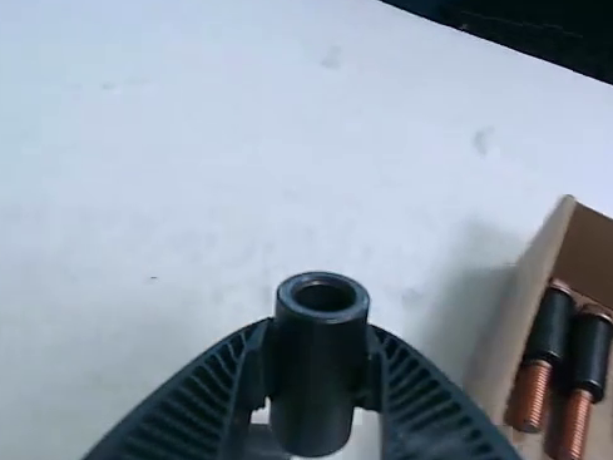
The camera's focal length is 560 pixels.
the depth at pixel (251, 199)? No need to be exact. 290 millimeters
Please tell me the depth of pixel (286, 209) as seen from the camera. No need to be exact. 288 millimeters
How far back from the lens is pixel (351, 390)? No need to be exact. 124 millimeters
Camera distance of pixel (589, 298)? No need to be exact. 272 millimeters
